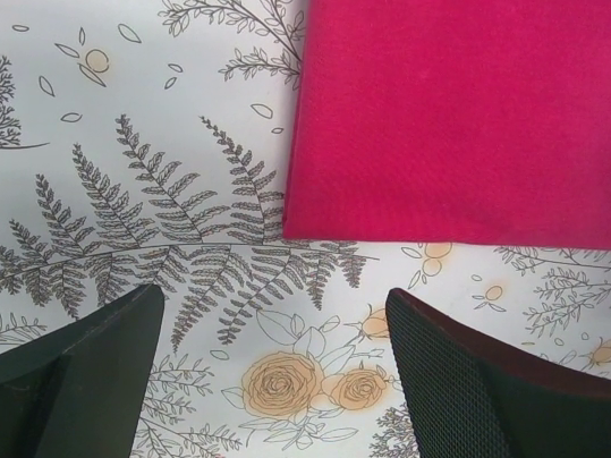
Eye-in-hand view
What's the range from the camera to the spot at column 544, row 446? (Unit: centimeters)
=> 6.3
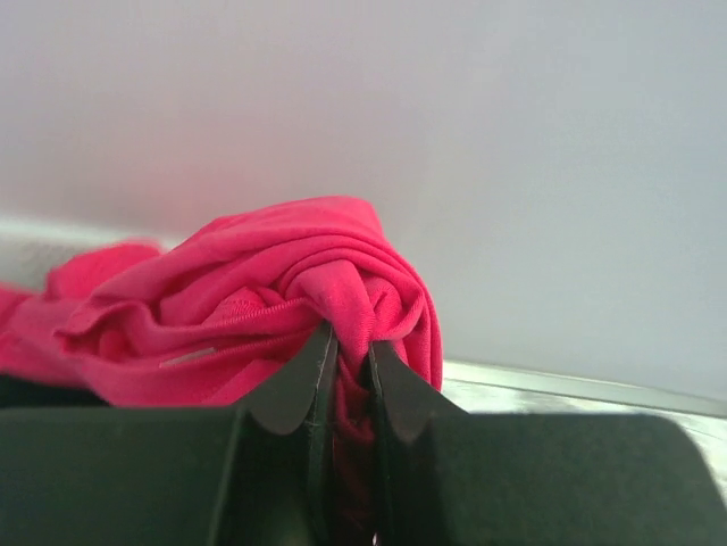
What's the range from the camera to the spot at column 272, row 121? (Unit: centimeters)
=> 29.4
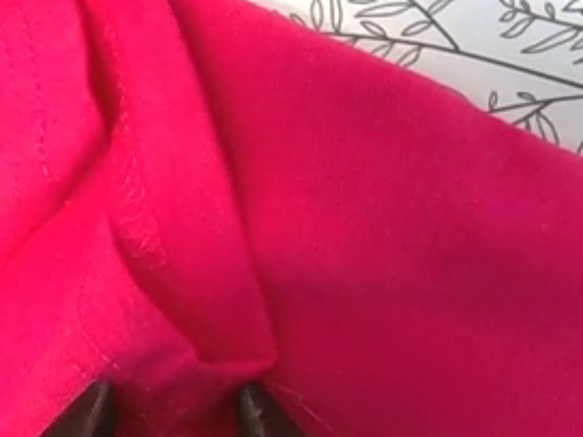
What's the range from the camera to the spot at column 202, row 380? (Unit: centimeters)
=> 13.6
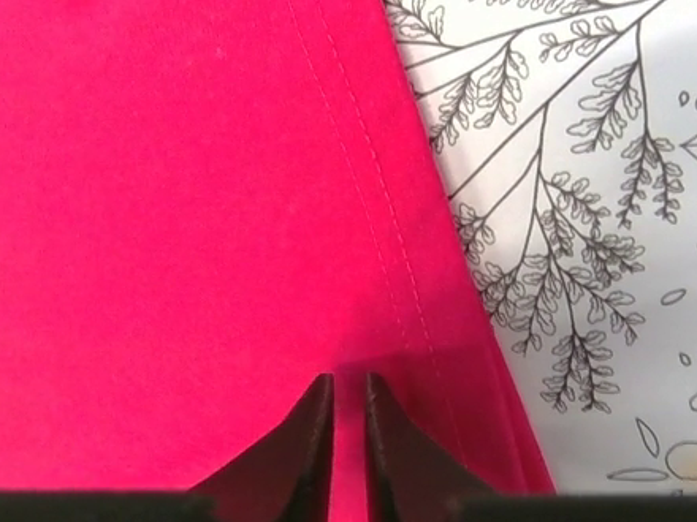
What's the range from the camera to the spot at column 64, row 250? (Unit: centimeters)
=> 18.6
